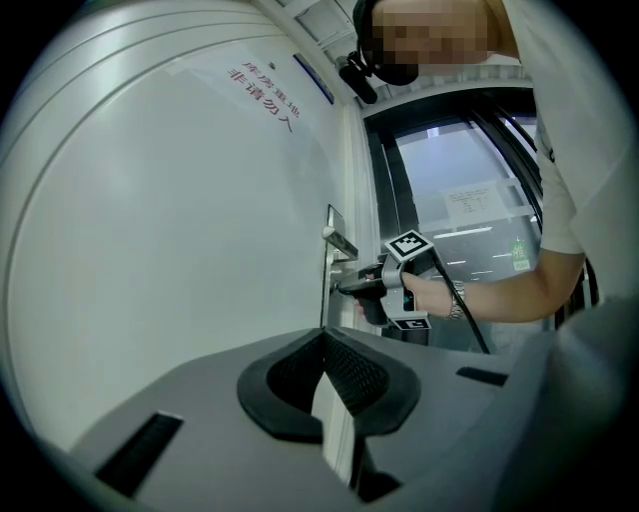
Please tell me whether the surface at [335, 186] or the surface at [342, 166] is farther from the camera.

the surface at [342, 166]

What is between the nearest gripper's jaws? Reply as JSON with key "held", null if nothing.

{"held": null}

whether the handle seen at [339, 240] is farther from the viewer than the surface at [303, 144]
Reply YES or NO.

NO

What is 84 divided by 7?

12

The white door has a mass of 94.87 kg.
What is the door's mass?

94.87 kg

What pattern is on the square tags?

Black-and-white blocky marker pattern

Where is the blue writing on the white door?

The writing is red, near the top

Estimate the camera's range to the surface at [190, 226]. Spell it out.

thirteen centimetres

